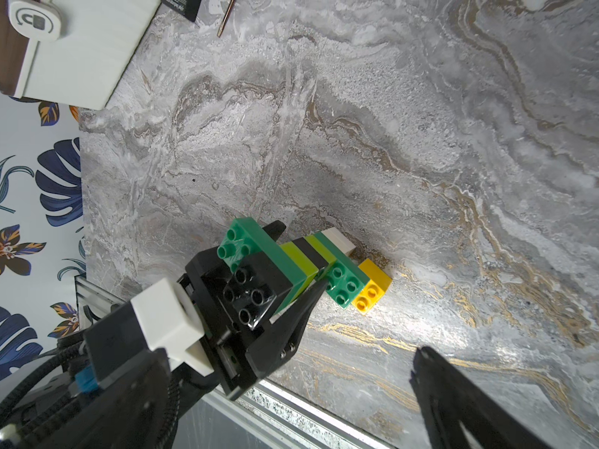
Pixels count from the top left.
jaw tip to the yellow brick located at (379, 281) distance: 16.1 cm
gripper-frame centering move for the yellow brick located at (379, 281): right by 7.7 cm / down by 6.6 cm
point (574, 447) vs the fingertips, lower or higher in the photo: lower
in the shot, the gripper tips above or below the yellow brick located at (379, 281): below
